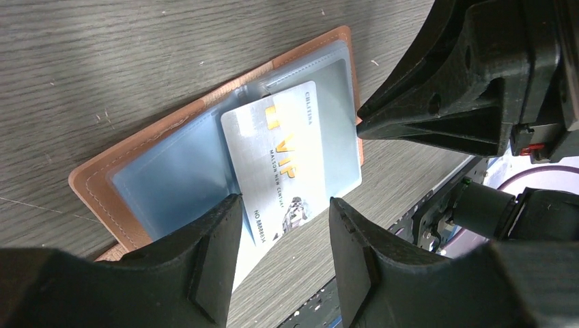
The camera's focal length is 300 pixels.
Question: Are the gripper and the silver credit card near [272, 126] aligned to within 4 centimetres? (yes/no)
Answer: Yes.

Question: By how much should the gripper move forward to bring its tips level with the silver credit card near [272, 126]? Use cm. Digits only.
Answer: 2.5

